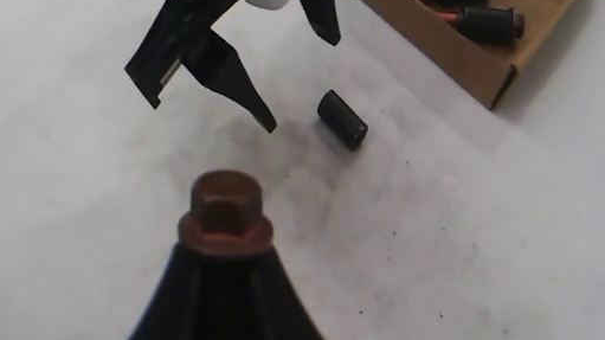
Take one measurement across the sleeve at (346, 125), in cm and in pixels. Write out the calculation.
True span ≈ 3.7 cm
Edges: (322, 99), (362, 141)
Span in the image = √((362 - 322)² + (141 - 99)²) = 58 px
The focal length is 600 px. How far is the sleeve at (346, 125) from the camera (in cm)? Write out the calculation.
Distance = focal length · true span / span in the image = 600 · 3.7 / 58 = 38.3 cm
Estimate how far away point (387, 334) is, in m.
0.325
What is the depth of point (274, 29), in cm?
44.0
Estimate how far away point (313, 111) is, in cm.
40.1
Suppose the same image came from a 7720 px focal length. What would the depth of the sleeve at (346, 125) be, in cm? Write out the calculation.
Distance = focal length · true span / span in the image = 7720 · 3.7 / 58 = 492.5 cm
